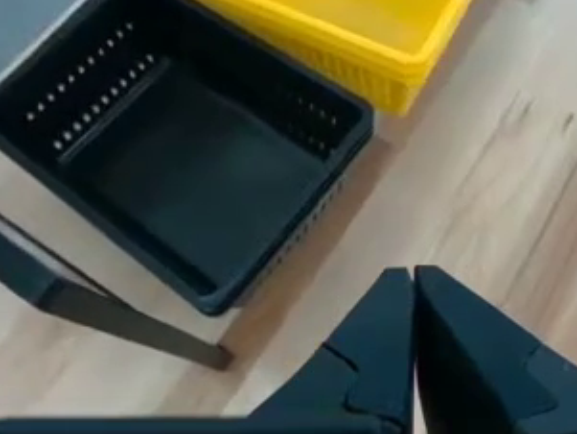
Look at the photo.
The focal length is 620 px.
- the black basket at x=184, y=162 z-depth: 34.7cm
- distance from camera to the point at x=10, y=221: 37.2cm
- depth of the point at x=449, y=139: 38.7cm
